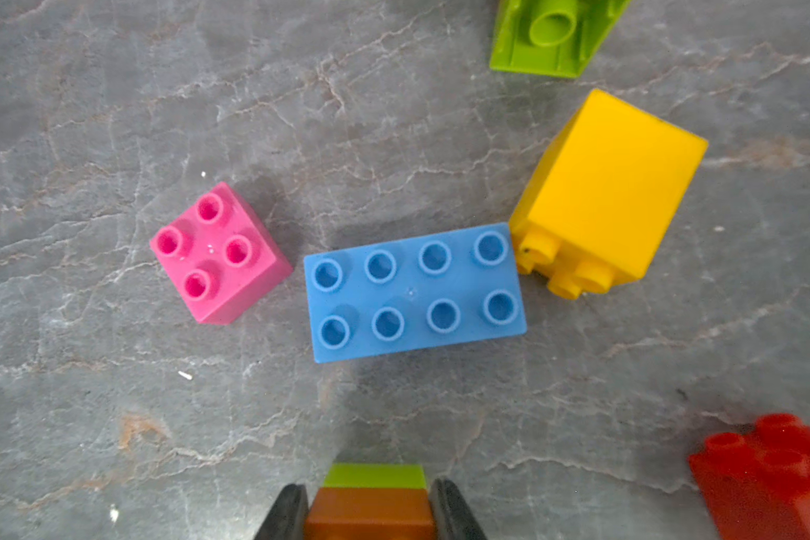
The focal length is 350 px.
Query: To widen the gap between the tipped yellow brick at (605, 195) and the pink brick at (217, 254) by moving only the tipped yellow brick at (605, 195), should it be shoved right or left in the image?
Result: Right
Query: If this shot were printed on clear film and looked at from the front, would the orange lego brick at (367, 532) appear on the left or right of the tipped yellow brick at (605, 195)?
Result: Left
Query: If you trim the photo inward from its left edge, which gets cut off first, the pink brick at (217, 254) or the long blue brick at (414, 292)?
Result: The pink brick
